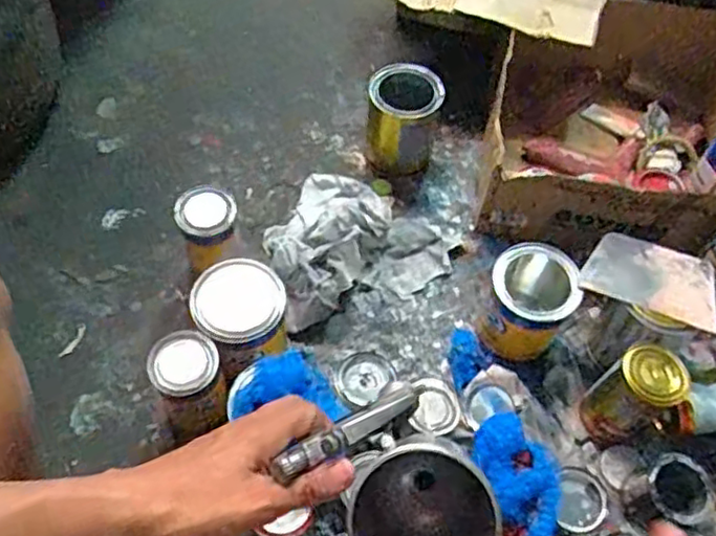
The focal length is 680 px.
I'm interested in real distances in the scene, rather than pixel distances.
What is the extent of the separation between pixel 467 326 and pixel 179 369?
1.250 ft

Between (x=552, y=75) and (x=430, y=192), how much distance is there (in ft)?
0.951

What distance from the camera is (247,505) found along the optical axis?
1.338 ft

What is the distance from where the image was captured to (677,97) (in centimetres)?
108.0

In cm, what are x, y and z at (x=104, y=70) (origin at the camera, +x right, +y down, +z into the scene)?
(-41.4, -32.3, 111.4)

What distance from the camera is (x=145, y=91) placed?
112.5 cm

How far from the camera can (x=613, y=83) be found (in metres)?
1.098

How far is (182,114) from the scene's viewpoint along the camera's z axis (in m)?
1.081

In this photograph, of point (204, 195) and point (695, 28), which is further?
point (695, 28)

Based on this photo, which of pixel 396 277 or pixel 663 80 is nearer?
pixel 396 277

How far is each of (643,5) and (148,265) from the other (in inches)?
32.43

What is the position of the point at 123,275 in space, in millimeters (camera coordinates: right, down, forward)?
(-321, 11, 933)

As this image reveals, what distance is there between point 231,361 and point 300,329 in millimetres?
133

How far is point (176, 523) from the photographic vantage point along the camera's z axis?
1.289 feet

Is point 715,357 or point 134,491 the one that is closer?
point 134,491

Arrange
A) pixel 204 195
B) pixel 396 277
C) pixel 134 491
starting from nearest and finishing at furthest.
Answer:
pixel 134 491, pixel 204 195, pixel 396 277

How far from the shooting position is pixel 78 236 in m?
0.957

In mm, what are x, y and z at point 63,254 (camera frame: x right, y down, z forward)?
(-406, -18, 941)

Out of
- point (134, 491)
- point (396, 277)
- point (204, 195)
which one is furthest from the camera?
point (396, 277)

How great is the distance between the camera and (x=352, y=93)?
3.761 feet

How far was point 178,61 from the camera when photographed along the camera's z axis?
3.825ft

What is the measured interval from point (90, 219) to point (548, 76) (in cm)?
73.7

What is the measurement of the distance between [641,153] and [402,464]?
2.577ft
